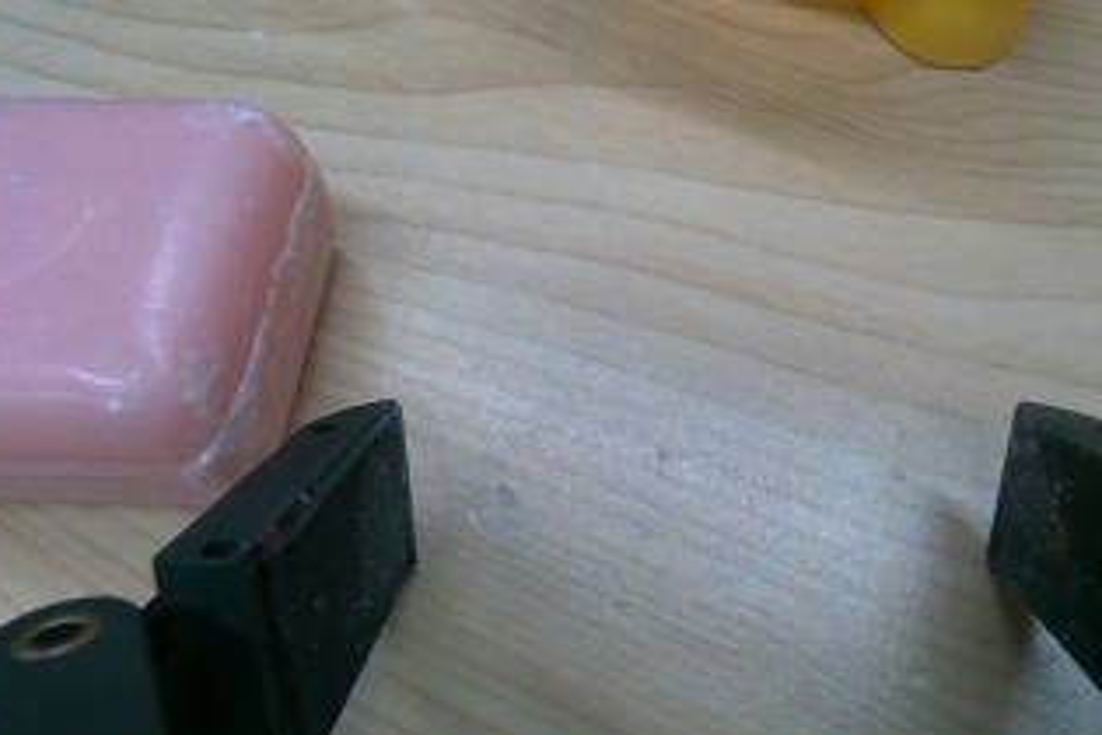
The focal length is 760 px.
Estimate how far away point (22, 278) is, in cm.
8.9
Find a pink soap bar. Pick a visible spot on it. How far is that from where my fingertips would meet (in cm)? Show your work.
Where the fingertips would meet: at (699, 464), depth ≈ 11.2 cm
Pink soap bar: at (117, 222), depth ≈ 9.3 cm
Ahead = object depth − fingertip depth = 9.3 − 11.2 = -1.9 cm
Right of the fingertips ≈ -7.3 cm
Down from the fingertips ≈ -3.1 cm
Total distance = √(ahead² + right² + down²) = √((-1.9)² + (-7.3)² + (-3.1)²) = 8.2 cm
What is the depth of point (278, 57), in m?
0.148
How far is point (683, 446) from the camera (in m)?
0.109
